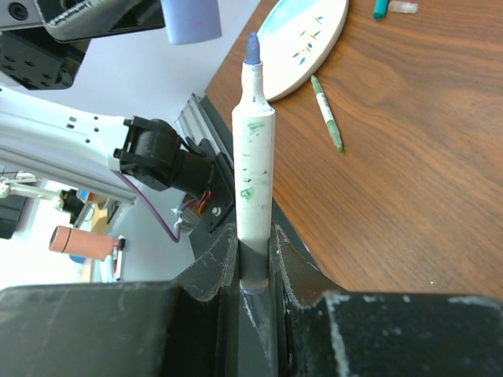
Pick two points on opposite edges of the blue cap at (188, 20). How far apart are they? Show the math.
Real size ~ 1.3 cm
Edge pixels: (165, 23), (220, 16)
Size in the image = sqrt((220 - 165)**2 + (23 - 16)**2) = 55 px
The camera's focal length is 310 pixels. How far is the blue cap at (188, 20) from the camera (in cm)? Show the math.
Depth = focal length * real size / size in the image = 310 * 1.3 / 55 = 7.3 cm
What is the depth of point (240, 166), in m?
0.102
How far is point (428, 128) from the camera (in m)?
0.262
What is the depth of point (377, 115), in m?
0.306
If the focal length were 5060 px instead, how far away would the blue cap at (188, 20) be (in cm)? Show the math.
Depth = focal length * real size / size in the image = 5060 * 1.3 / 55 = 119.6 cm
